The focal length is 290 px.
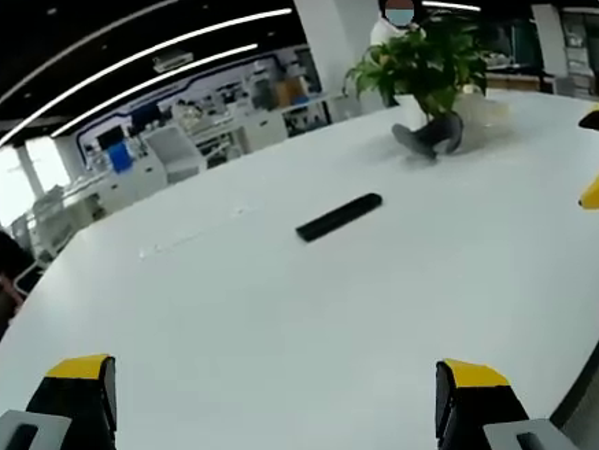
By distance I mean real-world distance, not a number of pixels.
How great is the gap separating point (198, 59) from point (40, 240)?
435.8 centimetres

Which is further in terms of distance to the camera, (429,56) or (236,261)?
(429,56)

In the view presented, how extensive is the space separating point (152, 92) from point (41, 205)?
3675mm

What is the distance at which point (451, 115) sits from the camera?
1.848 ft

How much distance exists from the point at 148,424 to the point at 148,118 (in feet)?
16.980

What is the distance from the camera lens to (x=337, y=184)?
59.3 centimetres

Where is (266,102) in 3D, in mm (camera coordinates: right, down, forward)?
(-348, -1346, 2971)

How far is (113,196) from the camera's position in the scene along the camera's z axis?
7.139 ft

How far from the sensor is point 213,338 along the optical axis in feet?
0.996

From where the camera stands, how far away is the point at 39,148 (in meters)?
3.407

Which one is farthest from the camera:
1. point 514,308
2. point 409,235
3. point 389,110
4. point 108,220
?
point 389,110

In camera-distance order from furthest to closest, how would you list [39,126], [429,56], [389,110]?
[39,126] → [389,110] → [429,56]

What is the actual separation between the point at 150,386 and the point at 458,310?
327 millimetres

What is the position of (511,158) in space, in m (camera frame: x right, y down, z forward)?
(0.439, -0.129, 0.465)

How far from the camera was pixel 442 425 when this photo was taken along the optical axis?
0.069 metres

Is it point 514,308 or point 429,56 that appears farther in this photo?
point 429,56

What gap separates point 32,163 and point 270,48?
484.2 cm

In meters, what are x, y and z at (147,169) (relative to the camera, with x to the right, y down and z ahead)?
(-1.294, -0.469, 2.199)

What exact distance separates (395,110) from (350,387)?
118.7cm

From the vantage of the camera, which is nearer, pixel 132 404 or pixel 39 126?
pixel 132 404

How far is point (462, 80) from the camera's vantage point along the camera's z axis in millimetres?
520

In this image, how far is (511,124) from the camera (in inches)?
25.22

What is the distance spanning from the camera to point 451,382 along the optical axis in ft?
0.249
